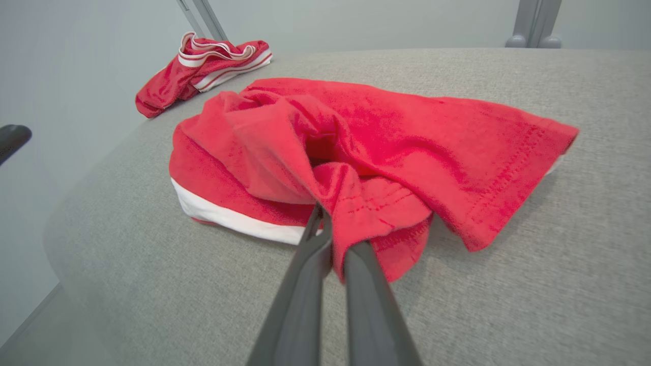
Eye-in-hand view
Say whether pixel (303, 25) is located less than 20 in from the camera that shot this. Yes or no? no
distance from camera to pixel (332, 17)? about 28.3 in
I need the depth offset of pixel (42, 201) relative to pixel (388, 69), please. about 11.7 in
What depth does the camera see pixel (489, 207) at? about 5.3 in
the depth at pixel (286, 127)? about 4.7 in
Pixel (599, 318) — depth? about 4.6 in
how far is pixel (42, 201) from pixel (303, 25) in real life about 34.6 in
